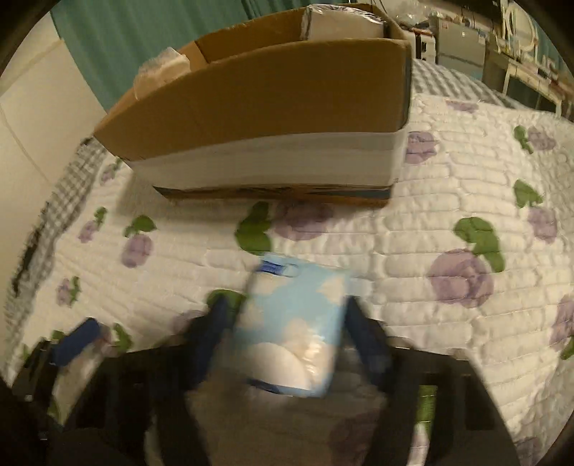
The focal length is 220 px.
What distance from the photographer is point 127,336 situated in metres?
0.157

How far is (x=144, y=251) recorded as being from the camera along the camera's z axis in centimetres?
19.2

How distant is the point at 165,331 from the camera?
0.502 ft

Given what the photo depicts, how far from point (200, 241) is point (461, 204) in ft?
0.700

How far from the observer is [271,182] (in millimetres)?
148

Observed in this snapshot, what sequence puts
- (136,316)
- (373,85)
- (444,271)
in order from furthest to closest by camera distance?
(136,316) → (444,271) → (373,85)

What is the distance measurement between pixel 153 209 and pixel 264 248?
0.484 feet

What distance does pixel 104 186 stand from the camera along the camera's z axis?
268 millimetres

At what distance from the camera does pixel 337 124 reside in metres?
0.092

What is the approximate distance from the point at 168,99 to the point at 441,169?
199 mm

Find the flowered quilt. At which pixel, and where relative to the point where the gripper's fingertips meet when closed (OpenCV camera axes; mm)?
(448, 229), offset (111, -45, -5)

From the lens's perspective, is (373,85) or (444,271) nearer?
(373,85)

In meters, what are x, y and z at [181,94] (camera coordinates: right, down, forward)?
(-0.054, -0.075, 0.086)

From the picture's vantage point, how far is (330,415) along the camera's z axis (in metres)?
0.095

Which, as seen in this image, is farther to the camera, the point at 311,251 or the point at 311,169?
the point at 311,251

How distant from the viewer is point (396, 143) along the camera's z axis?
93 millimetres

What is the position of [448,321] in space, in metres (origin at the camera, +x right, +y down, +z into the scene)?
(0.097, 0.048, 0.100)

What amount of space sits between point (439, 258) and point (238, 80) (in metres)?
0.152

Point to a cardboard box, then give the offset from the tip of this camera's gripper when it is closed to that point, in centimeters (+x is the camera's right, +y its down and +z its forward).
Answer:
(272, 107), offset (-0.8, -10.0, -3.9)
